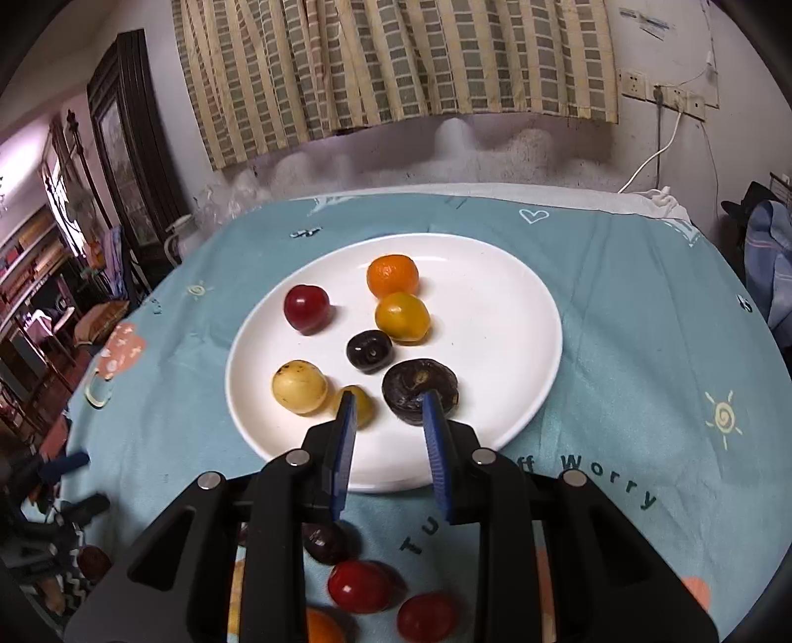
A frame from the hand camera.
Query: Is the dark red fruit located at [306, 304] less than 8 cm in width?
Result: Yep
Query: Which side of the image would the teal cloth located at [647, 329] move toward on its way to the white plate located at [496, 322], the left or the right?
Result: Left
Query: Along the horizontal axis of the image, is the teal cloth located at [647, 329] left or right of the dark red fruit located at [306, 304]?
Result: Right
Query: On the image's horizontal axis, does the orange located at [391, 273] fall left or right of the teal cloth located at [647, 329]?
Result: Left
